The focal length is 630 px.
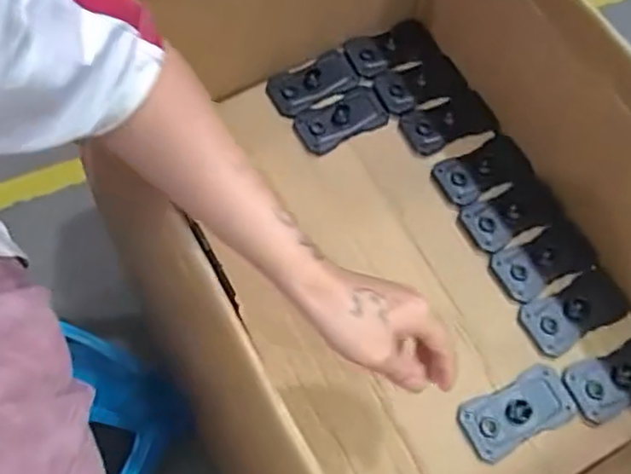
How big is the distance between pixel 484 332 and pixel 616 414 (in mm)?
147

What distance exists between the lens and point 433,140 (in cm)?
74.9

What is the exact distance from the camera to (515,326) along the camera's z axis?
0.662 meters

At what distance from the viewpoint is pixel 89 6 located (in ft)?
1.105

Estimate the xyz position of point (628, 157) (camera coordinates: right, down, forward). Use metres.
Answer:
(0.305, -0.078, 0.613)

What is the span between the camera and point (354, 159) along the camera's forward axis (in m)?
0.748

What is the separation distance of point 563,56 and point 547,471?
0.406 meters

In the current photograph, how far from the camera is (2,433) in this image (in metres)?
0.337

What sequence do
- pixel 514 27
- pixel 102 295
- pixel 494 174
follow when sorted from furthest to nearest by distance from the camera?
pixel 102 295
pixel 494 174
pixel 514 27

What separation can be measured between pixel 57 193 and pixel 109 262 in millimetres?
153

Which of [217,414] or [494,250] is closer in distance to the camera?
[217,414]

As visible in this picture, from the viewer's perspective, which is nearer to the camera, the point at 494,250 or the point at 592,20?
the point at 592,20

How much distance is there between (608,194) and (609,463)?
0.271 m

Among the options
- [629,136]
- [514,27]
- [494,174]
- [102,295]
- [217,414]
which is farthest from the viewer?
[102,295]

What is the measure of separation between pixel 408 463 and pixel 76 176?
0.769 meters

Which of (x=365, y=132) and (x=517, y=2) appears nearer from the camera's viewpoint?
(x=517, y=2)

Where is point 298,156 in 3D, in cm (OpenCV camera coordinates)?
(-2.0, -9.6, 75.0)

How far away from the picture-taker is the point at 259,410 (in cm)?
42.8

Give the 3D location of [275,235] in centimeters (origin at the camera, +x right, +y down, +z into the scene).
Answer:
(-2.7, -0.1, 43.0)

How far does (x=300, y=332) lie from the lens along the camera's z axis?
684mm

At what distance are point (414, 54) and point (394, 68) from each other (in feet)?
0.101

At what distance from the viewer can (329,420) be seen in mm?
631

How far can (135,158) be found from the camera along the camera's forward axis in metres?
0.423
